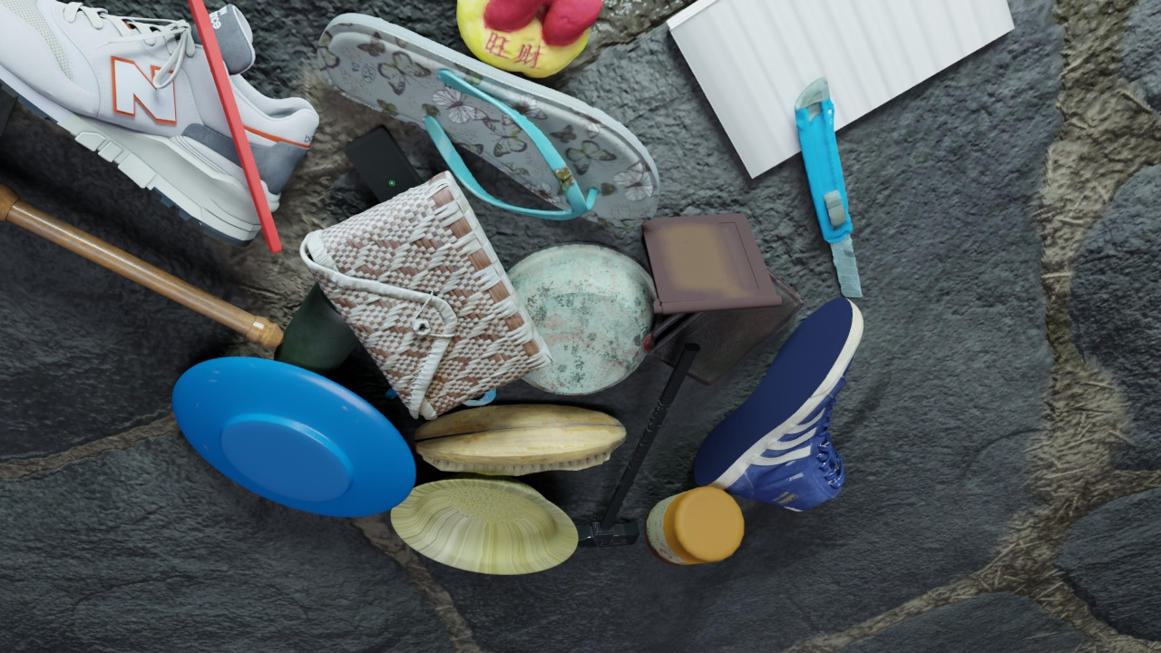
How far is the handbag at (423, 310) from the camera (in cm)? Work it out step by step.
Edges: (375, 205), (477, 397)
Actual size across the view ≈ 16.5 cm
Size in the image = √((477 - 375)² + (397 - 205)²) = 217 px
Focal length ≈ 830 px
Distance from the camera = focal length × actual size / size in the image = 830 × 16.5 / 217 = 63.1 cm
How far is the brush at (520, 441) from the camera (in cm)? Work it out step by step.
Edges: (414, 439), (624, 439)
Actual size across the view ≈ 19.5 cm
Size in the image = 624 - 414 = 210 px
Distance from the camera = focal length × actual size / size in the image = 830 × 19.5 / 210 = 77.1 cm
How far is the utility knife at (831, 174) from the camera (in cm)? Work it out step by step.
Edges: (811, 82), (845, 297)
Actual size across the view ≈ 17.5 cm
Size in the image = √((845 - 811)² + (297 - 82)²) = 218 px
Distance from the camera = focal length × actual size / size in the image = 830 × 17.5 / 218 = 66.6 cm
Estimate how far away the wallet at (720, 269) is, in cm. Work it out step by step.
Edges: (643, 225), (780, 304)
Actual size across the view ≈ 12.1 cm
Size in the image = √((780 - 643)² + (304 - 225)²) = 158 px
Distance from the camera = focal length × actual size / size in the image = 830 × 12.1 / 158 = 63.6 cm
